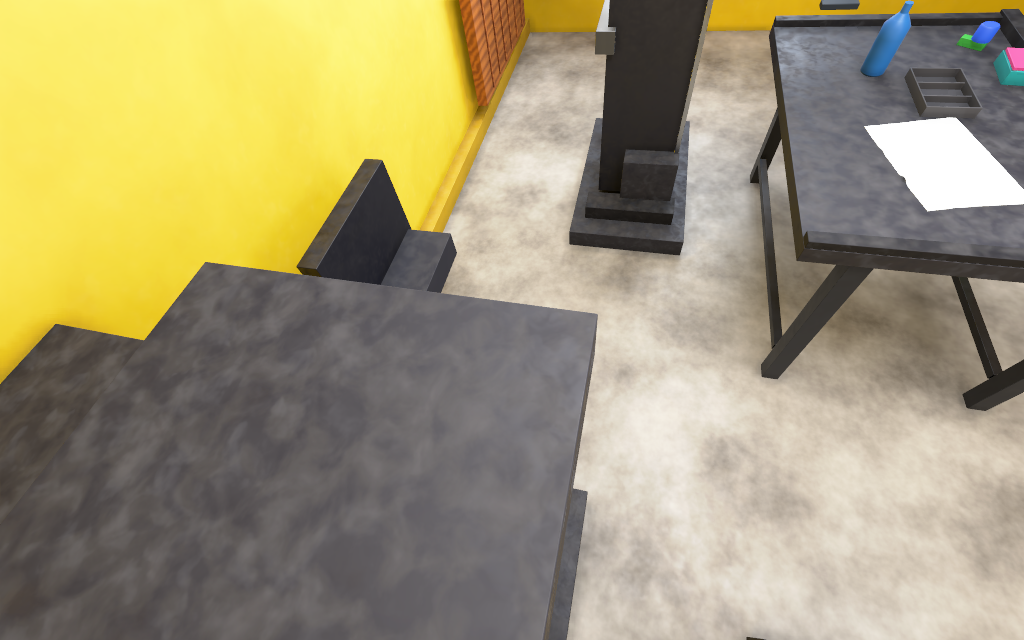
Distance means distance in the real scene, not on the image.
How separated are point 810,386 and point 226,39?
2.12m

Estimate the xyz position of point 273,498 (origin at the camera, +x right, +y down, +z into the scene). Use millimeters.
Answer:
(-241, 181, 449)

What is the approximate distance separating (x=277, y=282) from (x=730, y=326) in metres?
1.74

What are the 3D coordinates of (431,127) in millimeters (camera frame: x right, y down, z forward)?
(-399, -954, 2199)

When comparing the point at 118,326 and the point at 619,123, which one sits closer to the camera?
the point at 118,326

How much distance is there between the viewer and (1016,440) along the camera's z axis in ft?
4.87

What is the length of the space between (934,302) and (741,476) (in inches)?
44.82

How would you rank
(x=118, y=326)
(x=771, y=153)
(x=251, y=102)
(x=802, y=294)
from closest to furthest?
1. (x=118, y=326)
2. (x=251, y=102)
3. (x=802, y=294)
4. (x=771, y=153)

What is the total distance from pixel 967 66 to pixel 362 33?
2.04 meters

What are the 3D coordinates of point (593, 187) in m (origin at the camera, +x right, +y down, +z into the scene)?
(0.416, -0.677, 2.266)

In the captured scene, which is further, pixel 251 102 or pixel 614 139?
pixel 614 139

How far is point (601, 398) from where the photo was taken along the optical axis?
1.73m

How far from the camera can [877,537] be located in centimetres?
137.9

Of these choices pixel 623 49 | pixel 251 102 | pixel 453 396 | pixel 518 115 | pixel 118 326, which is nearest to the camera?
pixel 453 396

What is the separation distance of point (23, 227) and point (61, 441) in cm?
38.6

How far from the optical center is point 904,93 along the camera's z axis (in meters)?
1.42

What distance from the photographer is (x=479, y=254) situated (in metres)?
2.22

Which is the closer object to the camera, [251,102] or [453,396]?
[453,396]

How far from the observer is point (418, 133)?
6.821ft

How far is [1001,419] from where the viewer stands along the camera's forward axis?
5.002 feet

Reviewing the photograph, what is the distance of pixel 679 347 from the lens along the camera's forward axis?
181.4 cm

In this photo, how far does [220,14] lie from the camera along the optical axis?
105.8cm

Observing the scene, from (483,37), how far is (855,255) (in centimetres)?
214.2
